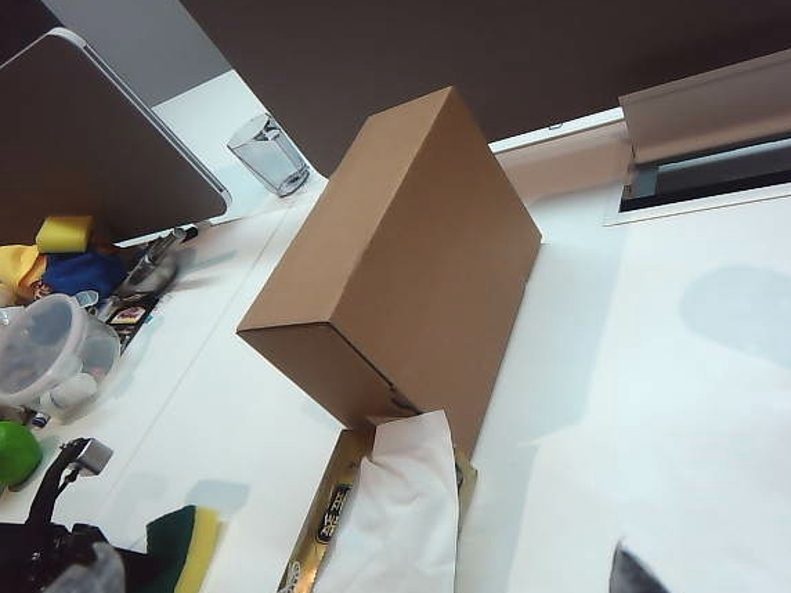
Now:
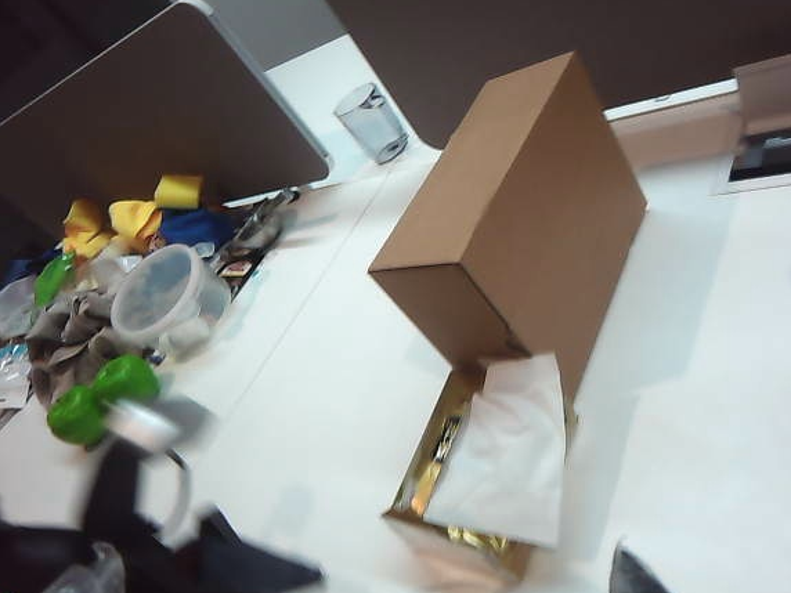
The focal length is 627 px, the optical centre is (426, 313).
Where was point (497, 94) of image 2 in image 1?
[375, 133]
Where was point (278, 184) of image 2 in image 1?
[174, 221]
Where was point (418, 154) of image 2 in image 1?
[318, 186]
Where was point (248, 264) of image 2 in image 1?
[141, 310]
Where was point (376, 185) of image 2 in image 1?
[277, 220]
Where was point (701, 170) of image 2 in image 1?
[593, 201]
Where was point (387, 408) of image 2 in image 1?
[283, 469]
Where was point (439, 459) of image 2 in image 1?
[325, 536]
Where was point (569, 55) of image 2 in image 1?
[447, 90]
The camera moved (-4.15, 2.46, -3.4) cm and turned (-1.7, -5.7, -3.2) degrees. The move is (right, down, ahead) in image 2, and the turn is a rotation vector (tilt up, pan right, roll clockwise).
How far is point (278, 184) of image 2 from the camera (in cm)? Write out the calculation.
In image 1: (174, 221)
Lens distortion: small
Without the rotation = (174, 221) rotated by (1.7, 5.7, 3.2) degrees = (249, 193)
Parallax in x = 249 - 278 = -29 px
Pixels from centre = 249 - 426 = -177 px
Depth = (focal length · move right - pixels from centre · move ahead) / parallax = (627 · (-4.15) - (-177) · (-3.4)) / (-29) = (-2602.05 - 601.8) / (-29) = -3203.85 / (-29) = 110.5 cm
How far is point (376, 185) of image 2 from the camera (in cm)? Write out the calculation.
In image 1: (277, 220)
Lens distortion: small
Without the rotation = (277, 220) rotated by (1.7, 5.7, 3.2) degrees = (347, 196)
Parallax in x = 347 - 376 = -29 px
Pixels from centre = 347 - 426 = -79 px
Depth = (focal length · move right - pixels from centre · move ahead) / parallax = (627 · (-4.15) - (-79) · (-3.4)) / (-29) = (-2602.05 - 268.6) / (-29) = -2870.65 / (-29) = 99.0 cm
